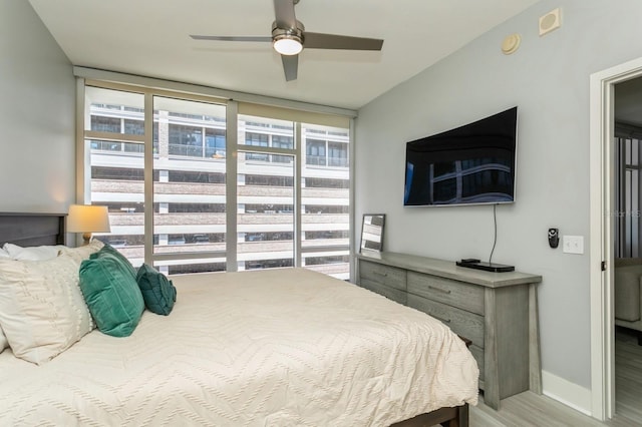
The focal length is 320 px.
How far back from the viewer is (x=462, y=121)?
287cm

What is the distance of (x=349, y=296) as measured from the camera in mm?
1979

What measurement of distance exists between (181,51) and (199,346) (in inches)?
109

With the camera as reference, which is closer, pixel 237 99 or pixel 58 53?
pixel 58 53

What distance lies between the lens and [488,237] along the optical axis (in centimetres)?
261

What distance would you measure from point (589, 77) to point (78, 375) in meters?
2.97

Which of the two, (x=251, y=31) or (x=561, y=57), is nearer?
(x=561, y=57)

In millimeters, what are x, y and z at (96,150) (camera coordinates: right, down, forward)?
(-2436, -681, 3430)

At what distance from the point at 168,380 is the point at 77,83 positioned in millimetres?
3531

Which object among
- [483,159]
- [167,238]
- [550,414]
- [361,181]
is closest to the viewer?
[550,414]

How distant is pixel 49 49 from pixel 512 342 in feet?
13.9

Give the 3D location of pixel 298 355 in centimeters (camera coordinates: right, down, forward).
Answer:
(-9, 56, 125)

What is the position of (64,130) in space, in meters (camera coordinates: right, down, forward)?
(-2.41, -0.78, 2.97)

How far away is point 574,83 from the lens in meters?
2.04

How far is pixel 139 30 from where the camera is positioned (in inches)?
103

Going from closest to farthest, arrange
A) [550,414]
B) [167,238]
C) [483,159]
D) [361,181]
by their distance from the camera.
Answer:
1. [550,414]
2. [483,159]
3. [167,238]
4. [361,181]

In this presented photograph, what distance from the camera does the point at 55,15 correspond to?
7.93 ft

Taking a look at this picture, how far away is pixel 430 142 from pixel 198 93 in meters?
2.67

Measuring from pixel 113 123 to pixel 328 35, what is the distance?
279 centimetres

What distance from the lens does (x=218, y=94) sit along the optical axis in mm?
3770

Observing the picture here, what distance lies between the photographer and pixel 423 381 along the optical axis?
143 cm

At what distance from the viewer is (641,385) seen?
2213 millimetres

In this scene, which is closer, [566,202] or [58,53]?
[566,202]
